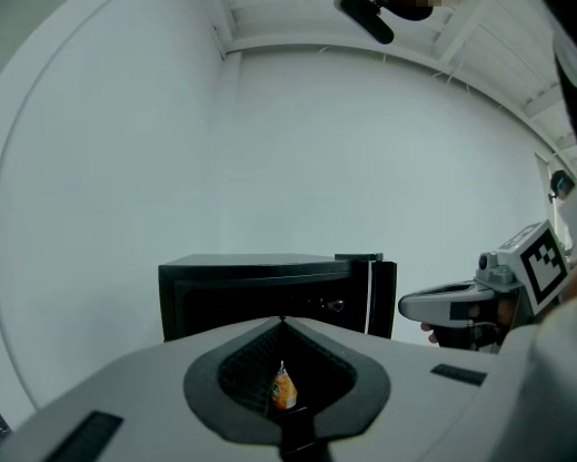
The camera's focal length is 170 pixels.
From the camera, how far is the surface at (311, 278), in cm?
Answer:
28.8 cm.
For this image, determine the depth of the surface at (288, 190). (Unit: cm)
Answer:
99.1 cm.
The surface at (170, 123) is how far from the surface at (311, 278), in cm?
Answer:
90.5 cm.
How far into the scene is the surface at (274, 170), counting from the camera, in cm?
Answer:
99.9 cm.
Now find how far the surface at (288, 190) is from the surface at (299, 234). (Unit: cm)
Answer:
26.8 cm.
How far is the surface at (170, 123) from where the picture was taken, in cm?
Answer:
61.0 cm.
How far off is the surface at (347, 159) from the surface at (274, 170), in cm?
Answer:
46.7 cm.
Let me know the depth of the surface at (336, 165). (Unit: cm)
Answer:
98.9 cm.
